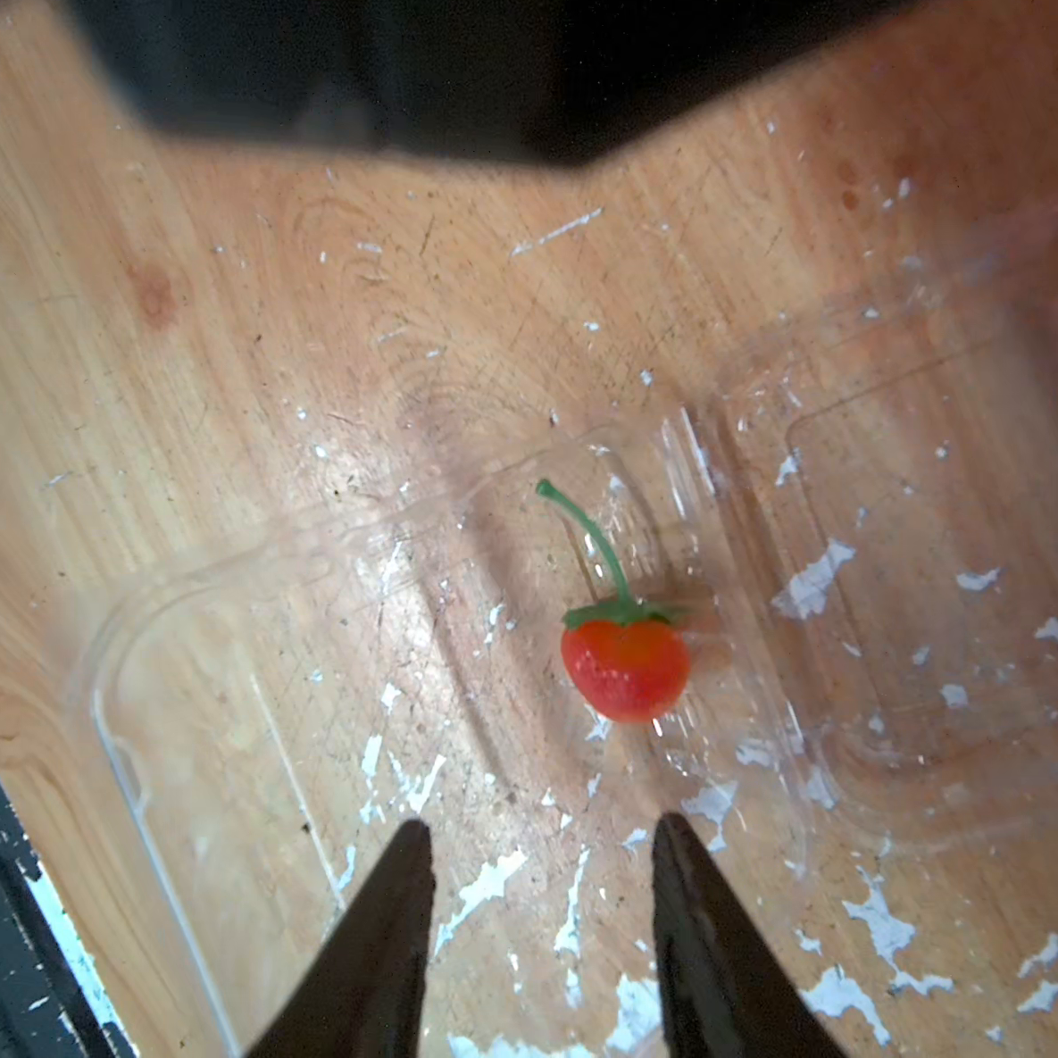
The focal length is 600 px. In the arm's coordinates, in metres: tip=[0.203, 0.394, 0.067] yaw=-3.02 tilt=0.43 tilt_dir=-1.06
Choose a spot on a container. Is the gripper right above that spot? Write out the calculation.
Container: at (995, 520)
Going straight down, the gripper lands at: (588, 725)
Error right in the picture ≈ 0.085 m
Error up in the picture ≈ 0.047 m
Picture right, in the arm's axes = (cos(yaw), sin(yaw)) = (cos(-3.02), sin(-3.02)) = (-0.993, -0.121)
Picture up, in the arm's axes = (-sin(yaw), cos(yaw)) = (0.121, -0.993)
Move = error right · picture right + error up · picture up = 0.085 · (-0.993, -0.121) + 0.047 · (0.121, -0.993) = (-0.079, -0.057) m
Goal = tip + move = (0.203, 0.394) + (-0.079, -0.057) = (0.124, 0.337) m
Distance to move = √((-0.079)² + (-0.057)²) = 0.097 m
Lined up (within 0.02 m)? 0.097 ≥ 0.02, so no
